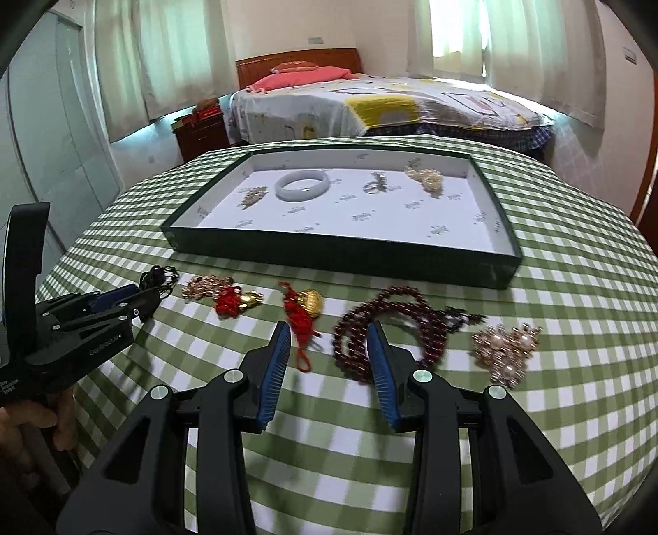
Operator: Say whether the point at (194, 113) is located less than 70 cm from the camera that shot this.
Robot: no
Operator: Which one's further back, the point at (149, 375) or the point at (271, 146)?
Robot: The point at (271, 146) is further away.
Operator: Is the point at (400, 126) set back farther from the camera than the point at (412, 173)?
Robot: yes
